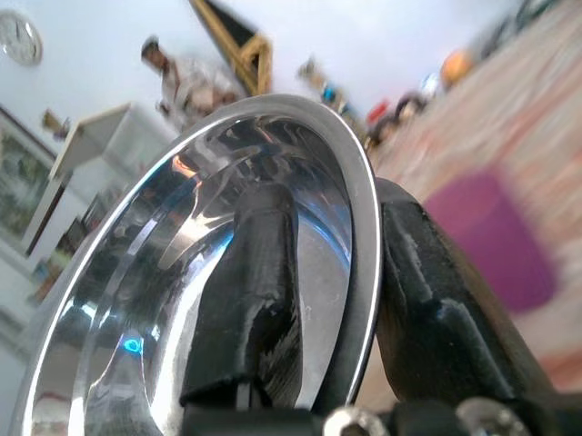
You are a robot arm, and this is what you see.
Prompt: How far is the spot at <40, 370> to the spot at <380, 250>? (in centimeters)
Response: approx 13.7 centimeters

Prompt: Please determine how far apart the spot at <168, 405> and the spot at <579, 312> are. (in centimeters)
Response: Looks like 22.4 centimeters.

Prompt: What distance separates the spot at <312, 117> from the camera? (in centimeters)
Response: Approximately 10.3 centimeters.

Prompt: Which has the lower depth value, the spot at <579, 312> or the spot at <40, 370>?
Response: The spot at <40, 370> is nearer.

Prompt: What depth would a depth sensor at the camera report for the spot at <198, 137>? (in centimeters)
Response: 14.7 centimeters, roughly.

Prompt: Find the depth of the spot at <571, 276>. (in centimeters)
Response: Estimated at 23.0 centimeters.

